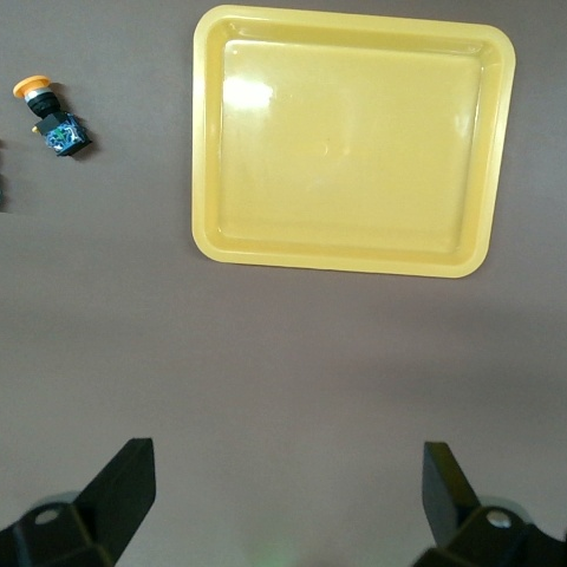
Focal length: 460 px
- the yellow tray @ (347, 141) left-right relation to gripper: Right.
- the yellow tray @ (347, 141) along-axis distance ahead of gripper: 374 millimetres.
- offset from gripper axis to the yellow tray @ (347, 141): 42 millimetres right, then 180 millimetres up.
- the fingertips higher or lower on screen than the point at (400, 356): Lower.
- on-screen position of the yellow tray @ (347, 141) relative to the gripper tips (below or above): Above.
